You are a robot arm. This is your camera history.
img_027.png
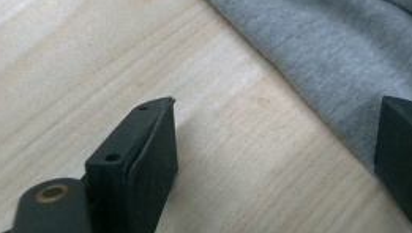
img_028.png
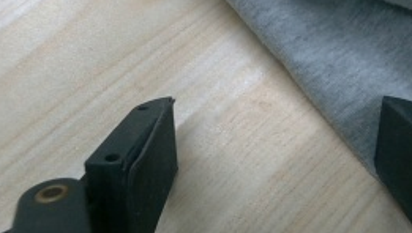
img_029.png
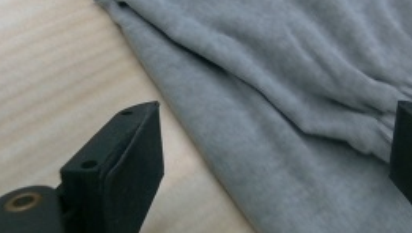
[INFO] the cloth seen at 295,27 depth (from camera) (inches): 6
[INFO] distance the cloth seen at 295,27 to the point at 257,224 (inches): 3
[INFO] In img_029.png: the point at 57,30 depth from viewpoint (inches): 7
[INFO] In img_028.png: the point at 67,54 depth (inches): 5
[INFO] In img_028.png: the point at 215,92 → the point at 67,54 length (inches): 2
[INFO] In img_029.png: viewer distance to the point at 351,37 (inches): 6
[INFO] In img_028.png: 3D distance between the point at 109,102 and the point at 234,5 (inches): 2
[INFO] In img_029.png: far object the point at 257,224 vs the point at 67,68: point at 67,68
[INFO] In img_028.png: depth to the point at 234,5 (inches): 5
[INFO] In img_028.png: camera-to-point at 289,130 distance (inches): 4
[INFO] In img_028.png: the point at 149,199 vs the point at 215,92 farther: point at 215,92
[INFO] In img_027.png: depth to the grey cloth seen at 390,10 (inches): 4
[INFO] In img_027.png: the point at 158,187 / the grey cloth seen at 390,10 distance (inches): 4
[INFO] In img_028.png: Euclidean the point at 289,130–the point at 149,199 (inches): 2
